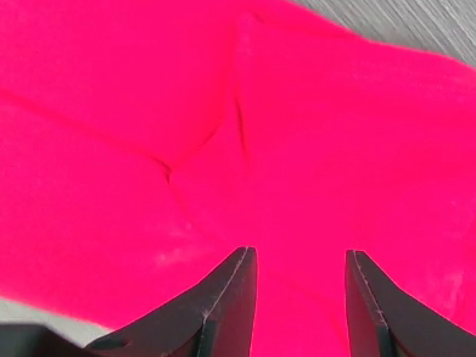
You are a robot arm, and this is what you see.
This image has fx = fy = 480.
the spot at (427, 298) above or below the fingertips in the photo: Below
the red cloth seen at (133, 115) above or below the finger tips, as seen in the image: Above
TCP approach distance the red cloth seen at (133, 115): 4.6 in
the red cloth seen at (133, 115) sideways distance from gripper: Left: 3.6 in
